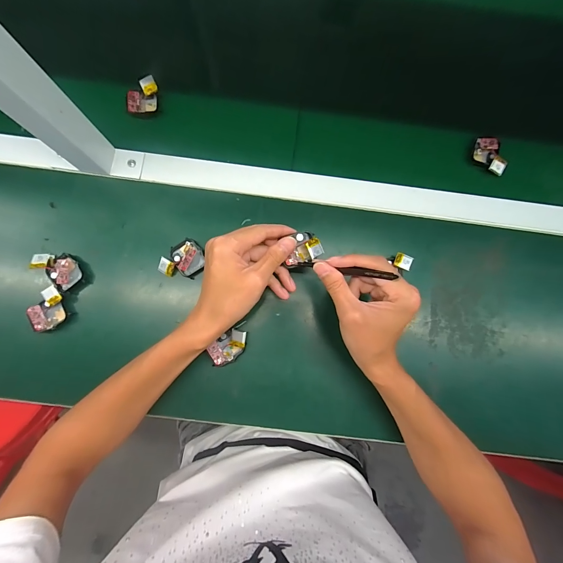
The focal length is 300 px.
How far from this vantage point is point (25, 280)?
1.243 ft

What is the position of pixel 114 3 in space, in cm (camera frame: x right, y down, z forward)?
(-30.3, -50.4, 53.6)

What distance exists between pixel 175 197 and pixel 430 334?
0.38 m

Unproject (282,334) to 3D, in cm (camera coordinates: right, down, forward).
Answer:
(0.2, 7.2, 39.8)

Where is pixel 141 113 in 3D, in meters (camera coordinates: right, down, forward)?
(-0.194, -0.233, 0.409)

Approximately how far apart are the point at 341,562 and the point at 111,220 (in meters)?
0.46

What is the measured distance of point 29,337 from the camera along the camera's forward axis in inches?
14.60

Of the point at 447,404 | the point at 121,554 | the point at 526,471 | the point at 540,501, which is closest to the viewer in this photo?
the point at 121,554

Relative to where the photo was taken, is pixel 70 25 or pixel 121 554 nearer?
pixel 121 554

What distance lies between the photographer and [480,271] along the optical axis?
402mm

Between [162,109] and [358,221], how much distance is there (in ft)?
1.05

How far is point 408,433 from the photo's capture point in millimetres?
338

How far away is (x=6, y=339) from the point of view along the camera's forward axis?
36.9 cm

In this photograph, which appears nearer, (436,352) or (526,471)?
(436,352)

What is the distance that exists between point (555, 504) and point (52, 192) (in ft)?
6.16

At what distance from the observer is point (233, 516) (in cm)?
30.2

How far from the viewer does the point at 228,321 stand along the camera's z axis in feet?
0.99

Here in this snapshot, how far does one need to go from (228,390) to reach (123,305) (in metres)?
0.17

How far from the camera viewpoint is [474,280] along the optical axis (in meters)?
0.40

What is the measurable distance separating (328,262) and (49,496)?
1.168 feet

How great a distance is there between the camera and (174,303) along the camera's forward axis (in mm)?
381

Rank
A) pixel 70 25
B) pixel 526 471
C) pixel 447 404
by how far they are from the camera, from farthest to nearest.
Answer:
pixel 526 471 → pixel 70 25 → pixel 447 404

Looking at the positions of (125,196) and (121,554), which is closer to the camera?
(121,554)
